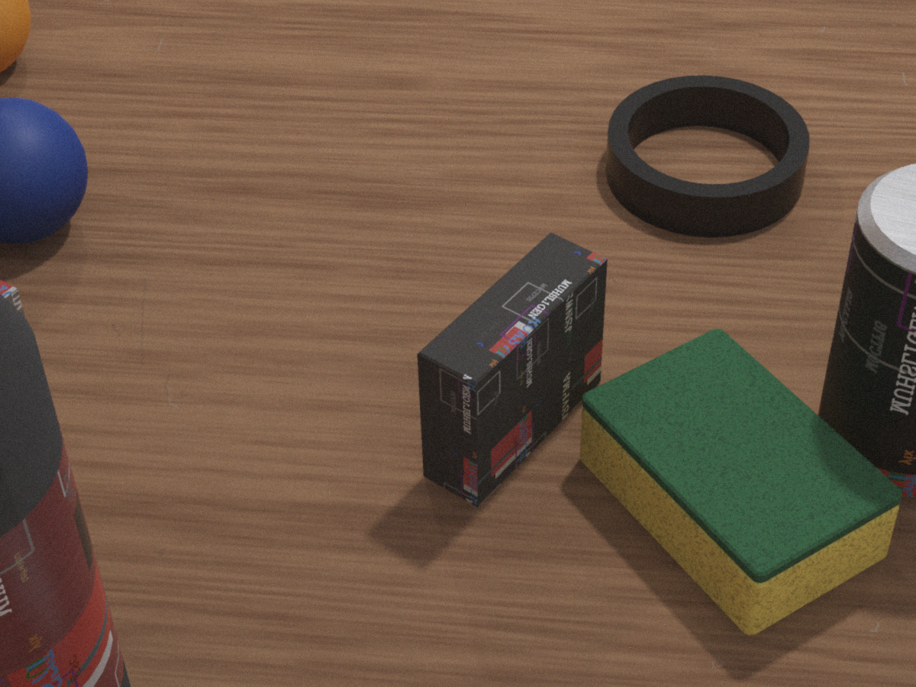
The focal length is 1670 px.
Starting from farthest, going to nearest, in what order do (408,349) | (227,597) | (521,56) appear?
(521,56) → (408,349) → (227,597)

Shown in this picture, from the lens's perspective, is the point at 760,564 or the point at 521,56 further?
the point at 521,56

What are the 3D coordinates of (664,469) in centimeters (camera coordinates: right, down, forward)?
(7.7, 4.7, 62.1)

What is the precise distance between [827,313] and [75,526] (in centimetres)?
37.2

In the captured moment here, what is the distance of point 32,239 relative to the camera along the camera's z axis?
760mm

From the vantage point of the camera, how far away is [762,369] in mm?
657

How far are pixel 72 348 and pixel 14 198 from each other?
2.84 inches

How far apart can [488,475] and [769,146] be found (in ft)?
0.858

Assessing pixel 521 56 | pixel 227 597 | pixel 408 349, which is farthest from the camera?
pixel 521 56

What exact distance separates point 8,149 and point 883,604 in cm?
41.5

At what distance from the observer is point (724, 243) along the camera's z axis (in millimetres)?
769

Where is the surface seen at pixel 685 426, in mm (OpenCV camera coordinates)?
(87, 32, 636)

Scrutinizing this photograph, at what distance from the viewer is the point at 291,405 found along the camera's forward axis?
700 mm

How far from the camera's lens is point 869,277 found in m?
0.596

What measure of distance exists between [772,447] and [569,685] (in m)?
0.118

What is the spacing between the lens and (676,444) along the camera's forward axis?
62.9cm

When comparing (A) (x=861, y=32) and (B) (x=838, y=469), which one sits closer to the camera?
(B) (x=838, y=469)

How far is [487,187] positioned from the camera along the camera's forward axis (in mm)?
802

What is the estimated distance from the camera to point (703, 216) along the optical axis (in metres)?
0.764

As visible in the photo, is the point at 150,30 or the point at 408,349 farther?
the point at 150,30

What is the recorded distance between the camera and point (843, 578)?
624mm

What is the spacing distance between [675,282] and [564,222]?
0.064 meters

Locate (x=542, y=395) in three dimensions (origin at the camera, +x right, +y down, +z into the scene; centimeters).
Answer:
(3.4, 2.1, 66.2)
